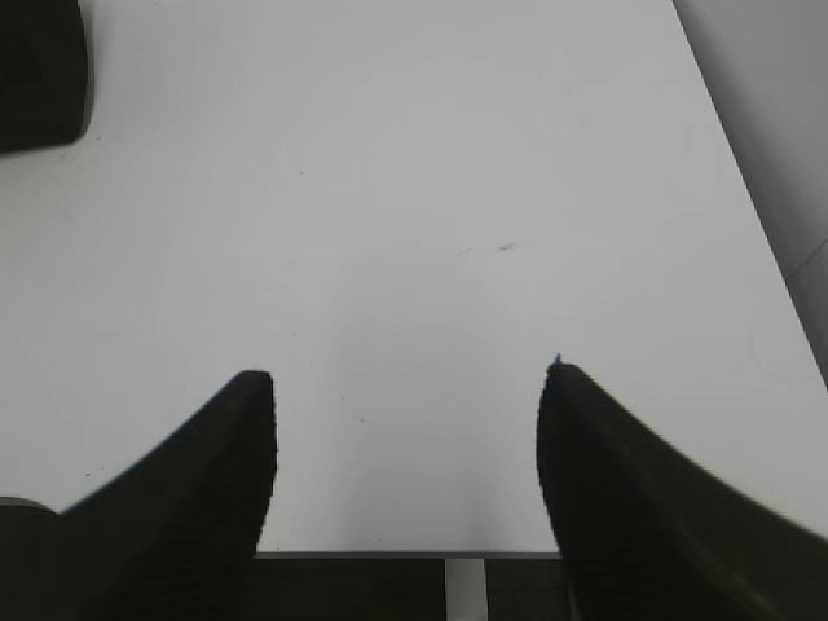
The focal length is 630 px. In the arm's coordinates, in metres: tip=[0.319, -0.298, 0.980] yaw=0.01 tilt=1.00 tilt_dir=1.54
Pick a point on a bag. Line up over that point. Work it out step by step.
Bag: at (40, 65)
Where the gripper would land: (379, 567)
Offset right in the picture ≈ -0.181 m
Offset up in the picture ≈ 0.237 m
Picture right, in the arm's axes = (cos(yaw), sin(yaw)) = (cos(0.01), sin(0.01)) = (1.000, 0.010)
Picture up, in the arm's axes = (-sin(yaw), cos(yaw)) = (-0.010, 1.000)
Move = offset right * picture right + offset up * picture up = -0.181 * (1.000, 0.010) + 0.237 * (-0.010, 1.000) = (-0.183, 0.235) m
New position = tip + move = (0.319, -0.298) + (-0.183, 0.235) = (0.136, -0.063) m
Length of the move = sqrt((-0.183)^2 + 0.235^2) = 0.298 m
Lined up to begin with (within 0.02 m)? 0.298 >= 0.02, so no
